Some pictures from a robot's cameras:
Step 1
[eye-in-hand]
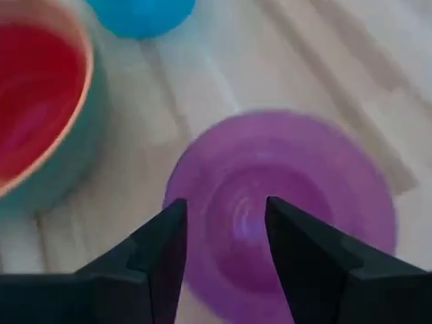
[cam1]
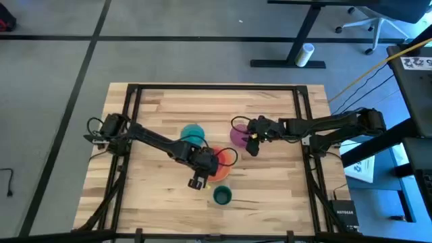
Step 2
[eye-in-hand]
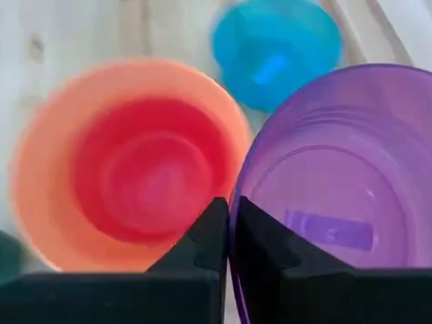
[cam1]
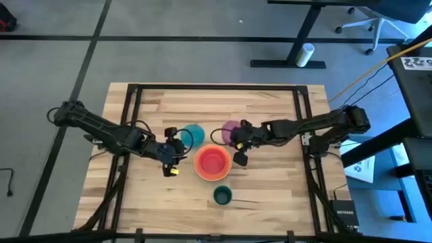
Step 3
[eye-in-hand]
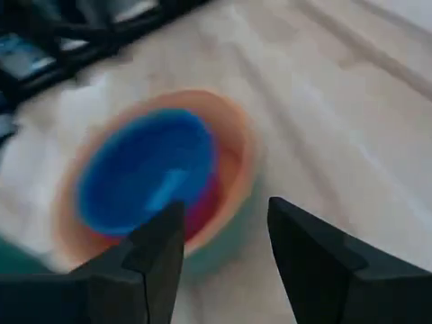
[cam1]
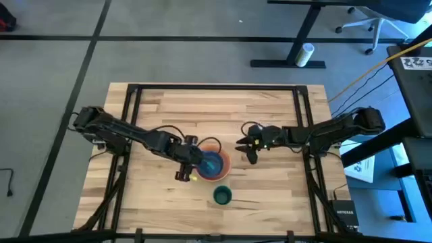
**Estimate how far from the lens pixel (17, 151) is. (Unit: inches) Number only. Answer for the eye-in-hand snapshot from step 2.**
7.7

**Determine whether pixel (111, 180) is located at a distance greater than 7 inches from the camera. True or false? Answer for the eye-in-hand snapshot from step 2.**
True.

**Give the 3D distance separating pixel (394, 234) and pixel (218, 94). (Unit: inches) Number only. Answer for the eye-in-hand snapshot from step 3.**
6.4

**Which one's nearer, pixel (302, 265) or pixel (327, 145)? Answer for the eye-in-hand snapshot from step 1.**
pixel (302, 265)

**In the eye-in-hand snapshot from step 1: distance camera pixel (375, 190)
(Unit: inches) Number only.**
7.6

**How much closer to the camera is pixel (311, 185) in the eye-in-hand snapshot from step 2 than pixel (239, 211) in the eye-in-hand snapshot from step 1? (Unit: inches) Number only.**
2.3

